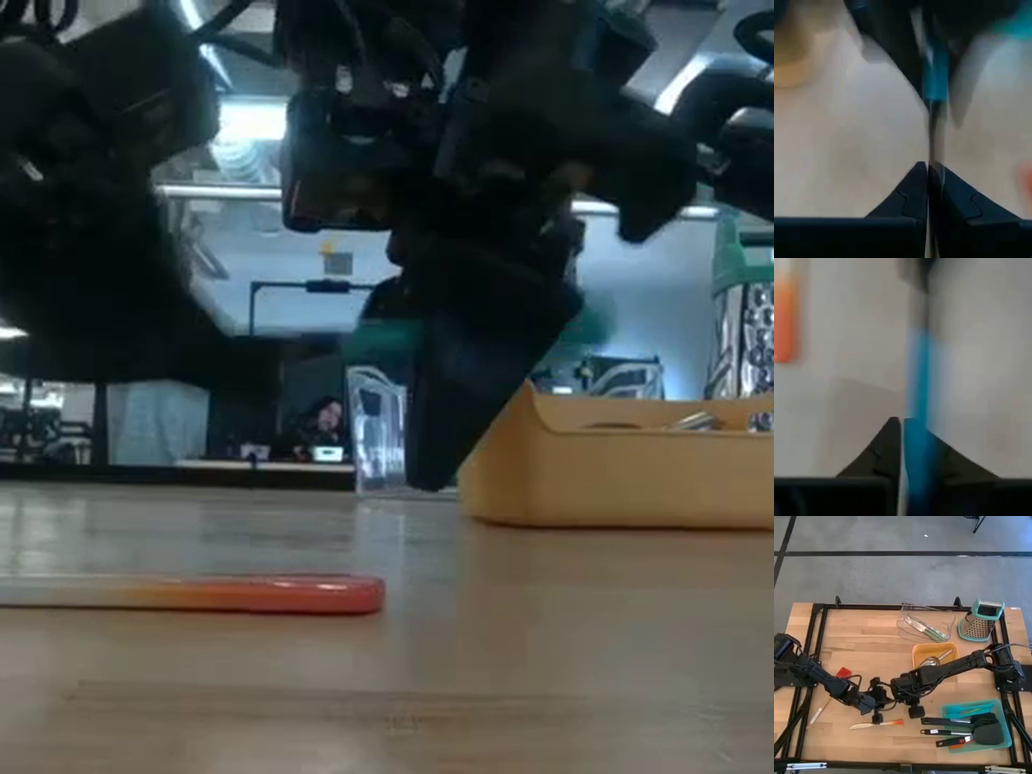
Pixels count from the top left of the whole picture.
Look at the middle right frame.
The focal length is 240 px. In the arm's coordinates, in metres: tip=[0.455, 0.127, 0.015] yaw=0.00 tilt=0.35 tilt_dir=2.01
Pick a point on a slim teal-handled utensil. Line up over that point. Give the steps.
Slim teal-handled utensil: pixel (917, 382)
Going straight down, the gripper lands at: (906, 421)
Error right in the image ~ 0.005 m
Error up in the image ~ 0.021 m
Image right, in the arm's axes = (cos(yaw), sin(yaw)) = (cos(0.00), sin(0.00)) = (1.000, 0.000)
Image up, in the arm's axes = (-sin(yaw), cos(yaw)) = (0.000, 1.000)
Move = error right * image right + error up * image up = 0.005 * (1.000, 0.000) + 0.021 * (0.000, 1.000) = (0.005, 0.021) m
Goal = tip + move = (0.455, 0.127) + (0.005, 0.021) = (0.460, 0.148) m
Length of the move = sqrt(0.005**2 + 0.021**2) = 0.022 m
Already lined up (within 0.02 m)? 0.022 >= 0.02, so no
